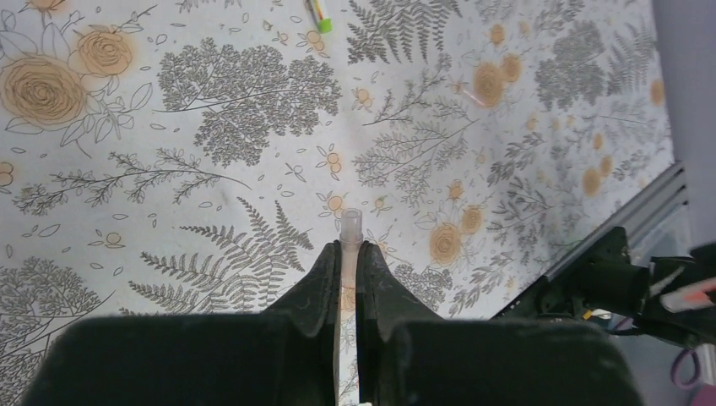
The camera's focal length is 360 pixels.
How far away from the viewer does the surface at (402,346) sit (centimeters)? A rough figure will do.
about 3 cm
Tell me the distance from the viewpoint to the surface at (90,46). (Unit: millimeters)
about 218 mm
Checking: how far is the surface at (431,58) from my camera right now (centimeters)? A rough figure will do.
about 34 cm
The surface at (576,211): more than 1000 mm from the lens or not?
no
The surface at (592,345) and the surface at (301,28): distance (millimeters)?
about 297 mm
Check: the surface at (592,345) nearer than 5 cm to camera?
yes
